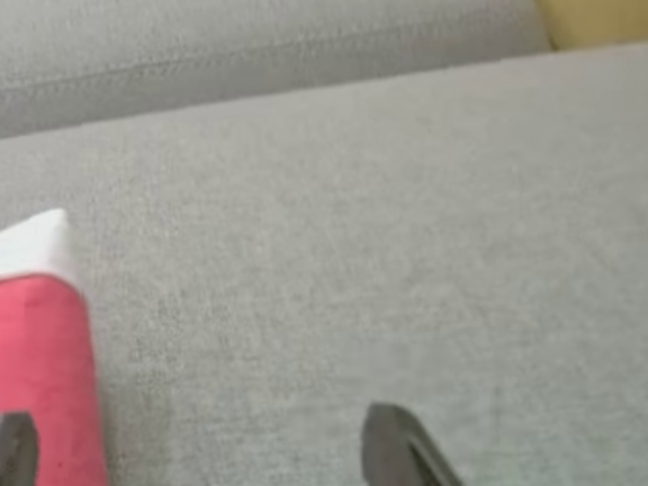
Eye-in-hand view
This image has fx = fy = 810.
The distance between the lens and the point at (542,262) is 24.5 cm.
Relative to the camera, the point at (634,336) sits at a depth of 21.7 cm.
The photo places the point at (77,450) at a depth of 14.2 cm.
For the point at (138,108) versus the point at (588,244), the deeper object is the point at (138,108).
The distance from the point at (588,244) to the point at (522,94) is 11.8 cm.
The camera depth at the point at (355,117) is 33.6 cm.
